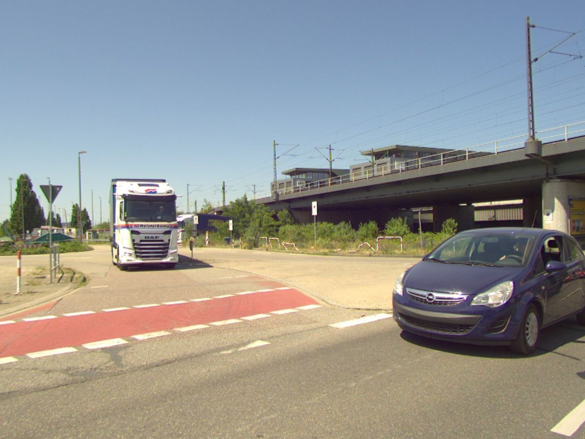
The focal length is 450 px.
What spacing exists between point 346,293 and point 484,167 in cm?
3134

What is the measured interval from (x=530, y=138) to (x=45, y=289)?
31134mm

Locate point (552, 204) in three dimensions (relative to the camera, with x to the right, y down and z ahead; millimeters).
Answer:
(17423, -947, 33042)

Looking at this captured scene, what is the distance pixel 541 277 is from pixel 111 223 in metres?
18.9

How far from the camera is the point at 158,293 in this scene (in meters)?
10.7

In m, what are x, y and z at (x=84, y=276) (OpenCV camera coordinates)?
(-7.34, 1.94, 15.22)

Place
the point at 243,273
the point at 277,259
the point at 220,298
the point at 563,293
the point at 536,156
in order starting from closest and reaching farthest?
1. the point at 563,293
2. the point at 220,298
3. the point at 243,273
4. the point at 277,259
5. the point at 536,156

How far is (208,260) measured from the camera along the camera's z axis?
2443 cm

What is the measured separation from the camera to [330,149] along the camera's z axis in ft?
251

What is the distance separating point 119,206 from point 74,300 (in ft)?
36.1

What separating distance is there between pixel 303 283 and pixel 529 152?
1007 inches

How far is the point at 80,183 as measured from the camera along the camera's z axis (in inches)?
1803

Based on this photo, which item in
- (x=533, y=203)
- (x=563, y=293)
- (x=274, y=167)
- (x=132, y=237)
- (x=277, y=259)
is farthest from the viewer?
(x=274, y=167)

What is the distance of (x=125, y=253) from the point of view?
737 inches

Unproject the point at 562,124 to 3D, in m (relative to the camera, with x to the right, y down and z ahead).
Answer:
(16.96, -5.79, 31.10)

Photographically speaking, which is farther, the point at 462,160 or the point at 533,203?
the point at 533,203

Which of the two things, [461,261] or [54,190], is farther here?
[54,190]

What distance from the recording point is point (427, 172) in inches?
1644

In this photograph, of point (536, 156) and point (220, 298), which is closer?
point (220, 298)

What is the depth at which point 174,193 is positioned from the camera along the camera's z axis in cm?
1948

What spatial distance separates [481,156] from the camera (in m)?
36.6

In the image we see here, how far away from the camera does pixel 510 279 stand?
5617 mm

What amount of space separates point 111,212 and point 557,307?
18.7m
